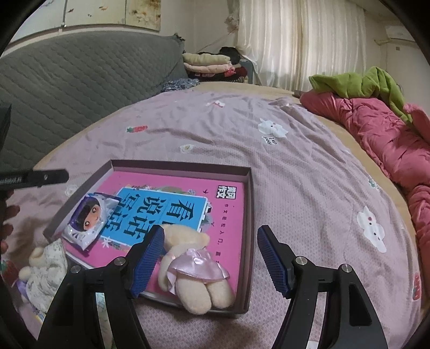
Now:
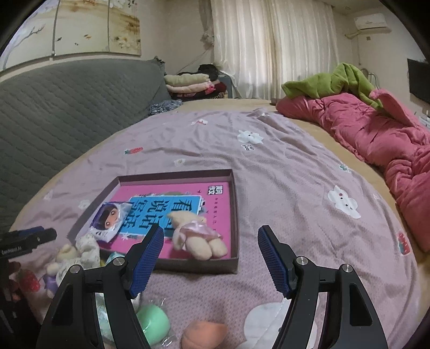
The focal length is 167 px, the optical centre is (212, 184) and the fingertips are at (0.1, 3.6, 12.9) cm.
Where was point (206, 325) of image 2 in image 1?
out of view
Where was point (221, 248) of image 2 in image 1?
[225, 297]
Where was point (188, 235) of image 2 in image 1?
[180, 276]
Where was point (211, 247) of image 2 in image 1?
[210, 295]
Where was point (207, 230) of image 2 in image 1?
[209, 268]
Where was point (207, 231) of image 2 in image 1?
[208, 270]
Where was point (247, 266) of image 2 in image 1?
[255, 311]
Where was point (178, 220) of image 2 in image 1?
[171, 240]
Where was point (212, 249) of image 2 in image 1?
[212, 298]
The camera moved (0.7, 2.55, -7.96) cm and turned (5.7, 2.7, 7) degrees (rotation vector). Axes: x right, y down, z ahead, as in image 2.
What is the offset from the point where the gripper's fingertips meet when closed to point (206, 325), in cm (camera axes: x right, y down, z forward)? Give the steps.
In image 1: out of view, so can't triangulate
Depth ≈ 11.6 cm
Right of the camera ≈ -0.6 cm
Down from the camera ≈ 13.6 cm
Offset = (right, down, depth) − fingertips = (-0.6, 13.6, 11.6) − (0.1, 3.6, 12.9) = (-0.7, 10.0, -1.3) cm
Between the fingers? no
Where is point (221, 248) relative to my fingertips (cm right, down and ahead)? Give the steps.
In image 1: (225, 297)
Lens distortion: too large to triangulate
Depth ≈ 18.0 cm
Right of the camera ≈ 1.1 cm
Down from the camera ≈ 7.4 cm
Offset = (right, down, depth) − fingertips = (1.1, 7.4, 18.0) − (0.1, 3.6, 12.9) = (1.0, 3.8, 5.1) cm
Between the fingers? no
